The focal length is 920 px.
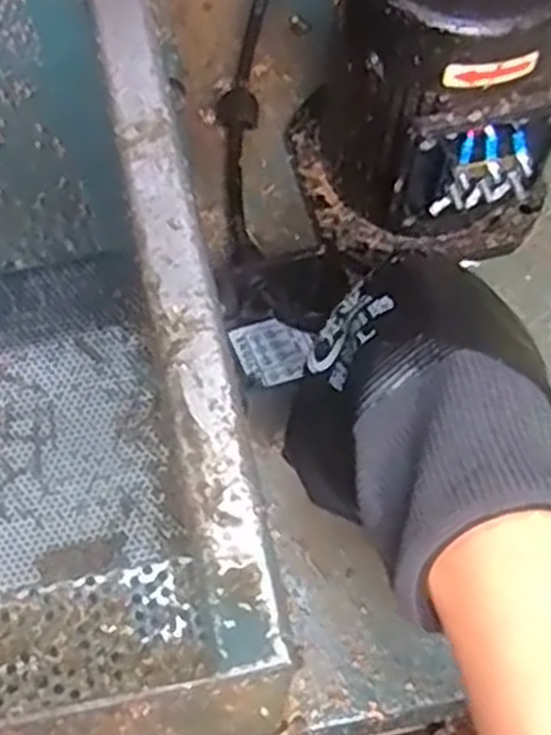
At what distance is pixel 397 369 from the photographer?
0.304 metres

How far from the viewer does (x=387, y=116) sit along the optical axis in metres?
0.404

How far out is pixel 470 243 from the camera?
0.475 metres

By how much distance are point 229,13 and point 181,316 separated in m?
0.412

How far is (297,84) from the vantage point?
1.766 ft

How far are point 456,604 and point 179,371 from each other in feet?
0.422

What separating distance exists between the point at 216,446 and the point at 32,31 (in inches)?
8.16

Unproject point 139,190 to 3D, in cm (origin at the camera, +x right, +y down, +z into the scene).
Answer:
(-3.1, -4.0, 21.0)

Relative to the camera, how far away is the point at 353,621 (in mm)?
410

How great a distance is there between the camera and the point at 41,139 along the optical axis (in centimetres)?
37.4

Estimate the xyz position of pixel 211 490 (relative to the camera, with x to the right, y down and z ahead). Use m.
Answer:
(-0.013, 0.024, 0.182)

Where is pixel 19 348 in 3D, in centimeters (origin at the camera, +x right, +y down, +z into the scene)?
(-13.5, -1.0, 48.4)

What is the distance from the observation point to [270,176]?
0.507 meters

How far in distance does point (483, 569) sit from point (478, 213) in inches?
10.04

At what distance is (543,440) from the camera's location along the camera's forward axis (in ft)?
0.916

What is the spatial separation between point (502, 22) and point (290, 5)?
22.7cm

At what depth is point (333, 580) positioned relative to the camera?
0.417 meters
